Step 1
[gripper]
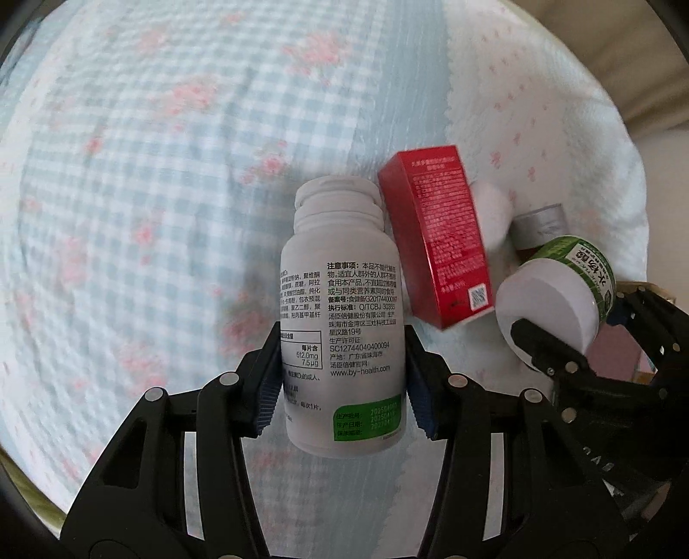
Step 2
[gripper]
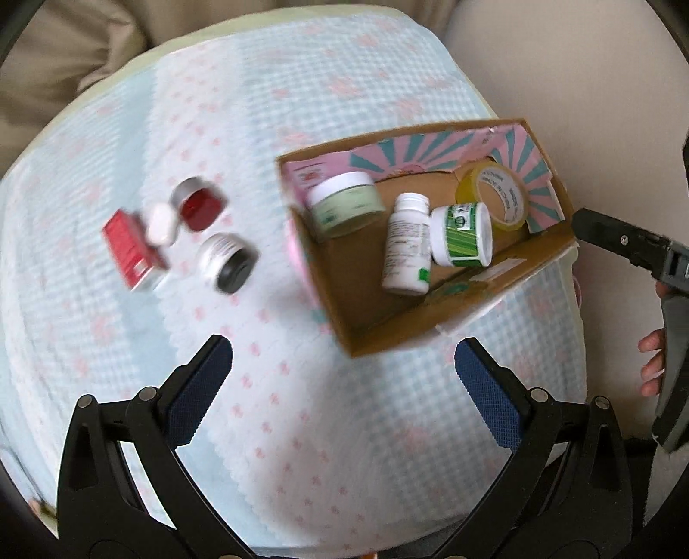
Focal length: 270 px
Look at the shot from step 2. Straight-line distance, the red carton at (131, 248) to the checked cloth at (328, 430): 33.0 cm.
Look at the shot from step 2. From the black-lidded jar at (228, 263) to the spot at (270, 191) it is 12.8 cm.
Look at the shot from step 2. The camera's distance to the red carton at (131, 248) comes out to 24.8 cm.
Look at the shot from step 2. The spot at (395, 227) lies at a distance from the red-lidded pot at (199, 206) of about 23.3 cm.
